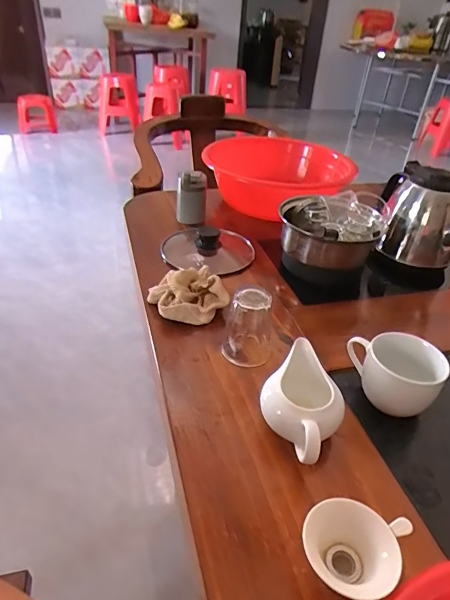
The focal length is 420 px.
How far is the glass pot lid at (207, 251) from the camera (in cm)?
70.3
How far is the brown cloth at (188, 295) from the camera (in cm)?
56.5
